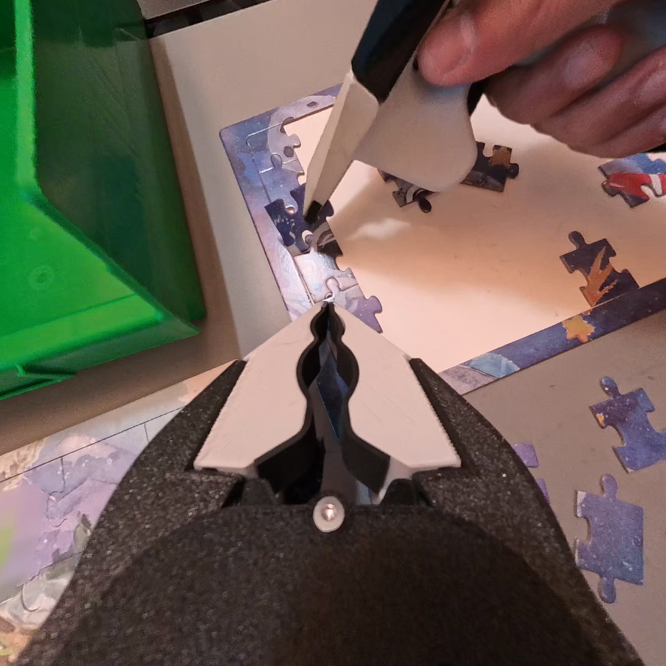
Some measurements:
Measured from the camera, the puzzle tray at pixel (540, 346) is 5.7 in away.
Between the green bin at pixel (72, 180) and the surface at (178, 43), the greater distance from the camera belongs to the surface at (178, 43).
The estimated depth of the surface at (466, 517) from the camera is 2.2 in.
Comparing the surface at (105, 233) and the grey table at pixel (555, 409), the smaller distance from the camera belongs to the surface at (105, 233).
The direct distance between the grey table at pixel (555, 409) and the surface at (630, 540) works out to 2.4 in.
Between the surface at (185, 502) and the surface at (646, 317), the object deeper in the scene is the surface at (646, 317).
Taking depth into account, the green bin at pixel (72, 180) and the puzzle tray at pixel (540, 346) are 7.7 in apart.
